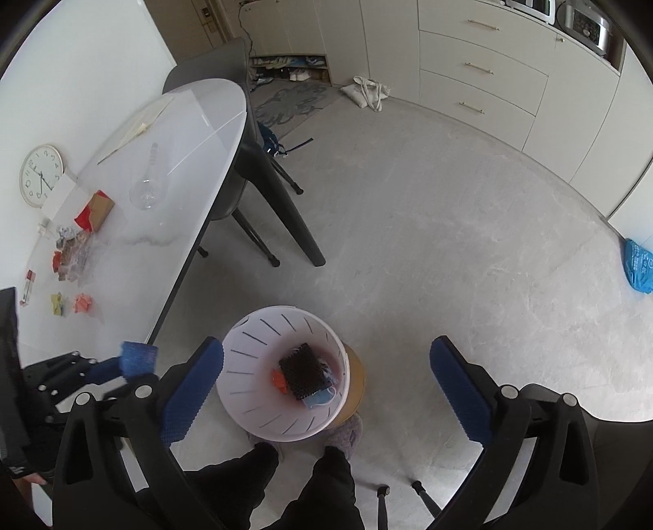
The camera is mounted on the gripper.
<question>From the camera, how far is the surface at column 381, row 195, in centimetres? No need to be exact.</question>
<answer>117 centimetres.</answer>
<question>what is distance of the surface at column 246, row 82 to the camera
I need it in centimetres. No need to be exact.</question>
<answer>66 centimetres, roughly.</answer>
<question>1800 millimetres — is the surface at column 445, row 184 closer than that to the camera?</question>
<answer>Yes.</answer>
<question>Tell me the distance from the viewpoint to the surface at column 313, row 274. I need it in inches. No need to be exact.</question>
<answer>Maybe 42 inches.</answer>
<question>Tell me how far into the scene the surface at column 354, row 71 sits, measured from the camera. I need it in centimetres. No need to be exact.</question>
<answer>Somewhere near 149 centimetres.</answer>
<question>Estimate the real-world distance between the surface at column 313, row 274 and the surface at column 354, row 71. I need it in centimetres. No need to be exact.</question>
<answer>I get 162 centimetres.</answer>
